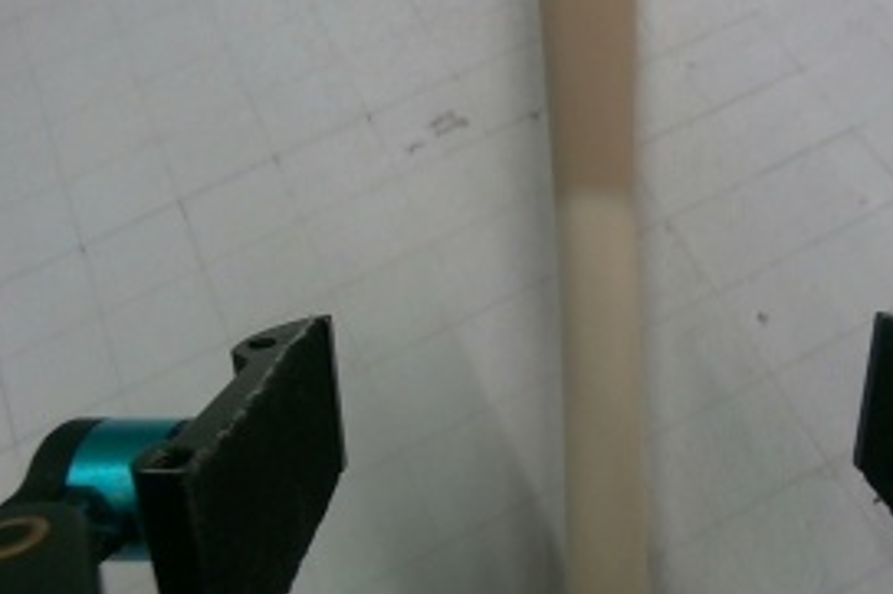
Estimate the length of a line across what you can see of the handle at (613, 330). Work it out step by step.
Physical span ≈ 1.6 cm
Endpoints: (564, 332), (642, 329)
Apparent span = √((642 - 564)² + (332 - 329)²) = 78 px
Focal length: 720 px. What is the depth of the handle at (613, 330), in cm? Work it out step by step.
Distance from the camera = focal length × physical span / apparent span = 720 × 1.6 / 78 = 14.8 cm
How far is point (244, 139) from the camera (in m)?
0.17
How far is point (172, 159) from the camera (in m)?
0.17
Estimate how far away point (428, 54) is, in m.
0.17
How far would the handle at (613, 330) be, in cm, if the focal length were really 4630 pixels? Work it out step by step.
Distance from the camera = focal length × physical span / apparent span = 4630 × 1.6 / 78 = 95.0 cm
